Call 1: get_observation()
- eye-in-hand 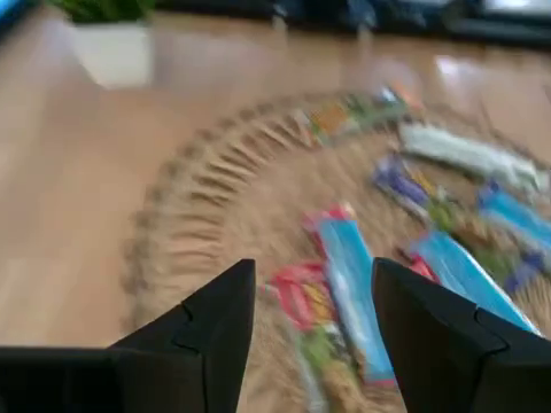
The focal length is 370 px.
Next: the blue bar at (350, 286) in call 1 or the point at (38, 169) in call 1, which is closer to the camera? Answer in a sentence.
Measured from the camera, the closer of the blue bar at (350, 286) in call 1 and the point at (38, 169) in call 1 is the blue bar at (350, 286) in call 1.
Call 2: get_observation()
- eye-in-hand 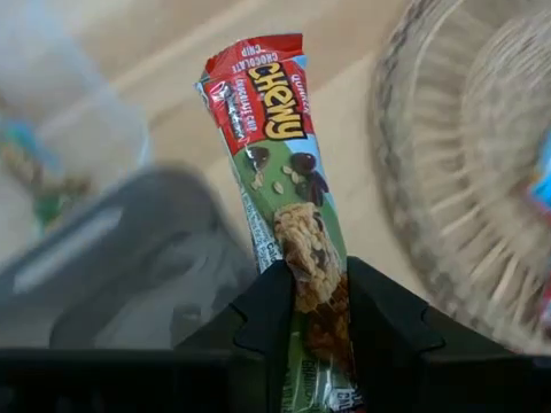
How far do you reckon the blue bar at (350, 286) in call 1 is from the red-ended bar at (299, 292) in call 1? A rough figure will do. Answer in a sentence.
The 3D distance between the blue bar at (350, 286) in call 1 and the red-ended bar at (299, 292) in call 1 comes to 4 cm.
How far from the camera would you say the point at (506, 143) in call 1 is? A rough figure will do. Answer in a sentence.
From where the picture was taken, the point at (506, 143) in call 1 is about 38 cm away.
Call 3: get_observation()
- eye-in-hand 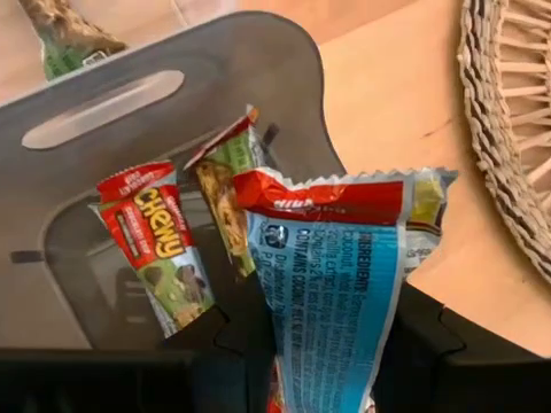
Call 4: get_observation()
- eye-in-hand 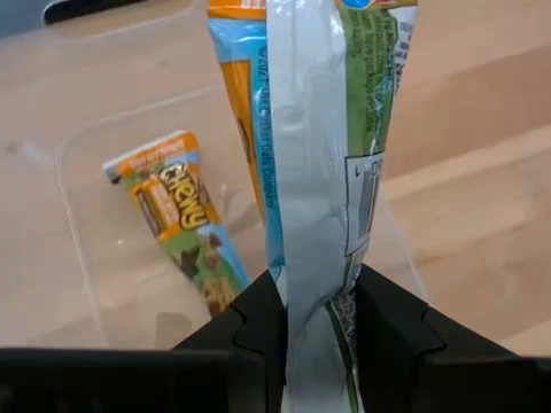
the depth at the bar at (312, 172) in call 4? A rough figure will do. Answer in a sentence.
The depth at the bar at (312, 172) in call 4 is 7 cm.
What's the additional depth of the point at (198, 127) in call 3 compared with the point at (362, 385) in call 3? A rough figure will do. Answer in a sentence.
Seen from the camera, the point at (198, 127) in call 3 lies further off than the point at (362, 385) in call 3 by about 11 cm.
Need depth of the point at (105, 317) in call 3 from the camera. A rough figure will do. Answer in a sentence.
From where the picture was taken, the point at (105, 317) in call 3 is about 17 cm away.
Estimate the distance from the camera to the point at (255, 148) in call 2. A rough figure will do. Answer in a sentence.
Measured from the camera, the point at (255, 148) in call 2 is 11 cm away.
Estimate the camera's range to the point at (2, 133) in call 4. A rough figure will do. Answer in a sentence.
The depth at the point at (2, 133) in call 4 is 18 cm.
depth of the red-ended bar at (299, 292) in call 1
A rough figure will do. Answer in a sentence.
Relative to the camera, the red-ended bar at (299, 292) in call 1 sits at a depth of 26 cm.
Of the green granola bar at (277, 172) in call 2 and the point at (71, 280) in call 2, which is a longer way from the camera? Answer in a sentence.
Of the green granola bar at (277, 172) in call 2 and the point at (71, 280) in call 2, the one sitting further away is the point at (71, 280) in call 2.
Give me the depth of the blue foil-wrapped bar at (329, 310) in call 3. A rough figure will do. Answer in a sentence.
From the lens, the blue foil-wrapped bar at (329, 310) in call 3 is about 7 cm away.
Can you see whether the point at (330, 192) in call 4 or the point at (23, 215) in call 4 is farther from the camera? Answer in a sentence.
Given the point at (330, 192) in call 4 and the point at (23, 215) in call 4, the farther one from the lens is the point at (23, 215) in call 4.
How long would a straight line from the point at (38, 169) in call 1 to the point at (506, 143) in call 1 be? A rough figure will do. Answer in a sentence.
The distance of the point at (38, 169) in call 1 from the point at (506, 143) in call 1 is about 44 cm.
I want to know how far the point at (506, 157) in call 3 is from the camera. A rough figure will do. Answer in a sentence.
The depth at the point at (506, 157) in call 3 is 24 cm.
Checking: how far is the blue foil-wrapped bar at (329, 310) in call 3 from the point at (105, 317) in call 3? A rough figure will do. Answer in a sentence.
As the crow flies, the blue foil-wrapped bar at (329, 310) in call 3 to the point at (105, 317) in call 3 is 14 cm.
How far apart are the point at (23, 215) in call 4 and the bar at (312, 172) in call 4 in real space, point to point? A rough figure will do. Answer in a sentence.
The vector from the point at (23, 215) in call 4 to the bar at (312, 172) in call 4 has a length of 17 cm.
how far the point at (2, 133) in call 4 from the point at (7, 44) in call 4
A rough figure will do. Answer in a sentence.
From the point at (2, 133) in call 4 to the point at (7, 44) in call 4 it is 6 cm.
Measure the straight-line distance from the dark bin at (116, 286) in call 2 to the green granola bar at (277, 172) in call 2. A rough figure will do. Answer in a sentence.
The green granola bar at (277, 172) in call 2 lies at a distance from the dark bin at (116, 286) in call 2 of about 17 cm.
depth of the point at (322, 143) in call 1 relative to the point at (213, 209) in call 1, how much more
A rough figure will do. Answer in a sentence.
Relative to the point at (213, 209) in call 1, the point at (322, 143) in call 1 is further back by 5 cm.
